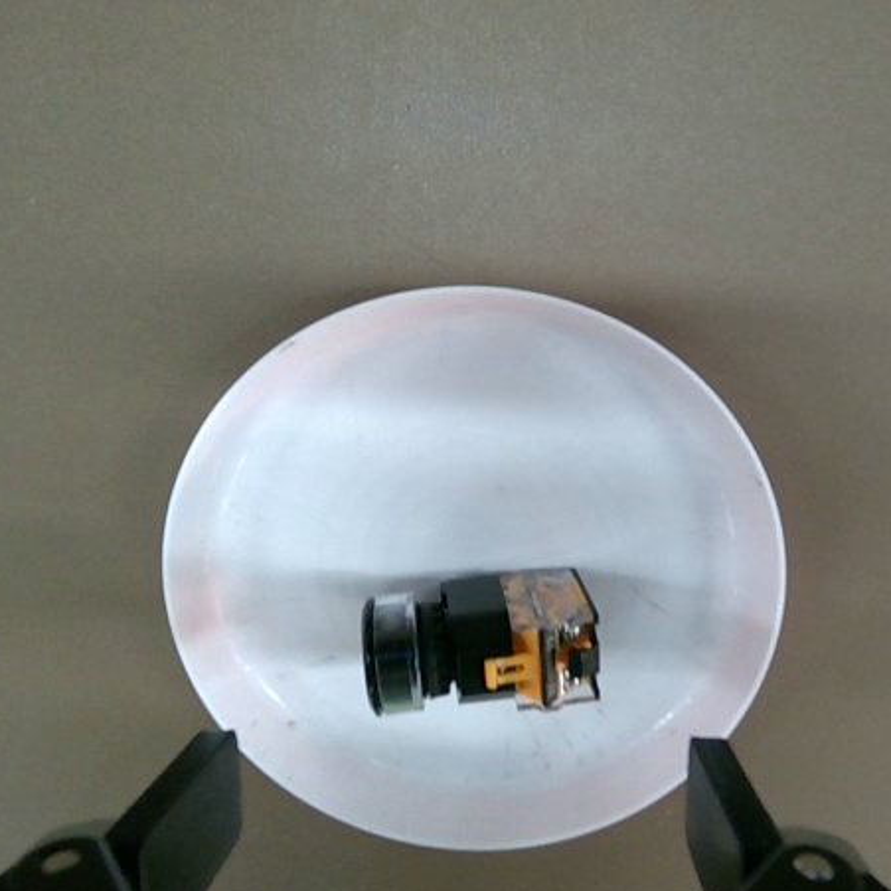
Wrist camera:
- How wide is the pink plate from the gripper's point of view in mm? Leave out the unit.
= 185
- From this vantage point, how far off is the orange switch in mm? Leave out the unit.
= 213
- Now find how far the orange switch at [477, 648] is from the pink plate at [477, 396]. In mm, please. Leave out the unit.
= 73
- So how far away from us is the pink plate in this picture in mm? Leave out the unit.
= 227
